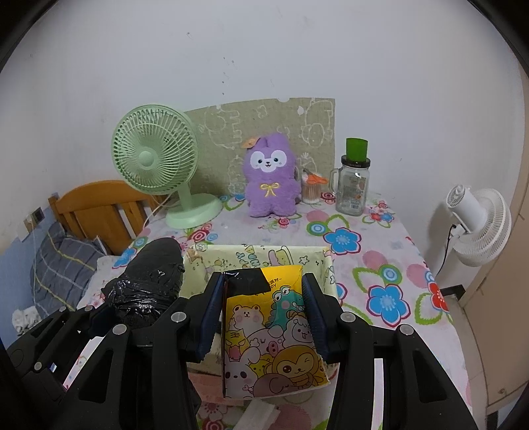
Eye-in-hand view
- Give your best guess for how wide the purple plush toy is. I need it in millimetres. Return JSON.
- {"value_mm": 121}
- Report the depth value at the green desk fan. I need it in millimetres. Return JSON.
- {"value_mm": 350}
